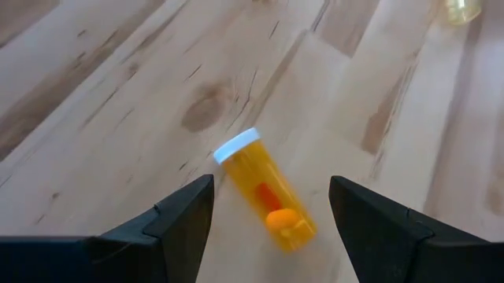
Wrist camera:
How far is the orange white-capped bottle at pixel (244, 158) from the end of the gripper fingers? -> 0.031 m.
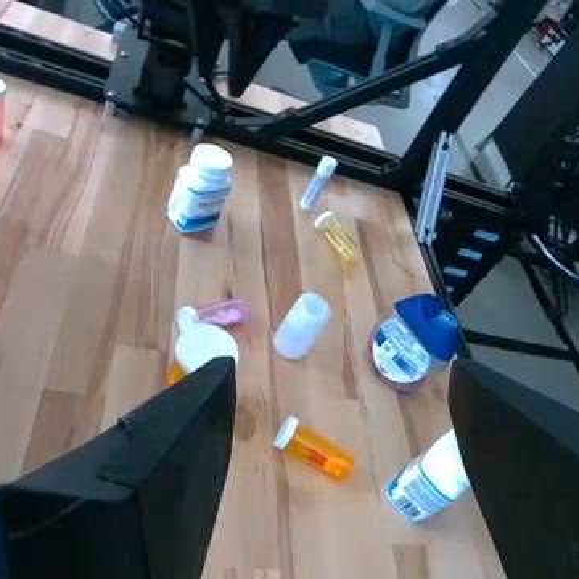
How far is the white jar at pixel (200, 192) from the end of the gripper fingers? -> 0.433 m.
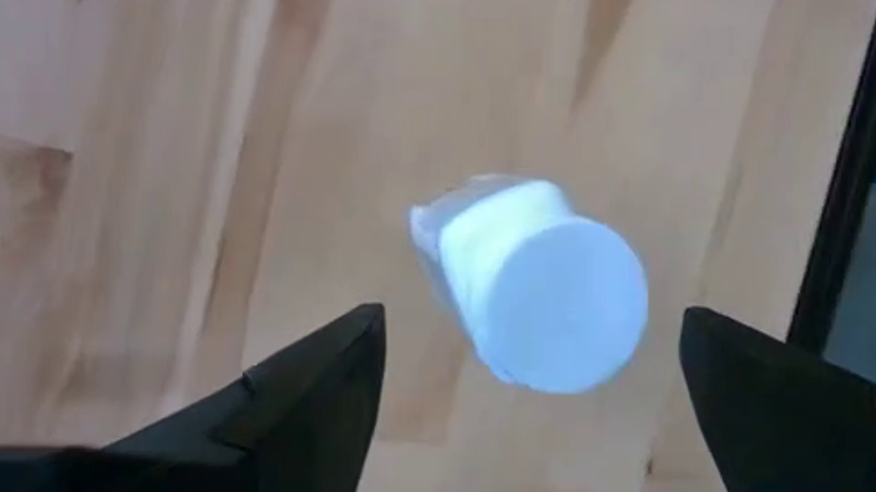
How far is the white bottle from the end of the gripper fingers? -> 0.031 m.
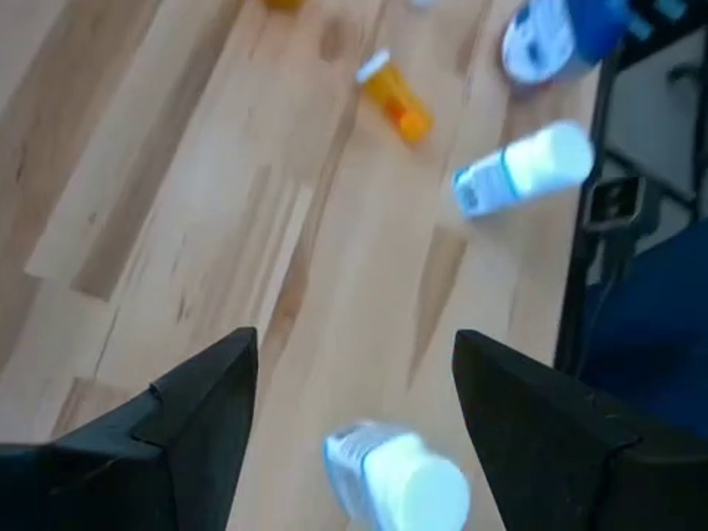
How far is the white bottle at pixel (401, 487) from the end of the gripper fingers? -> 0.151 m.
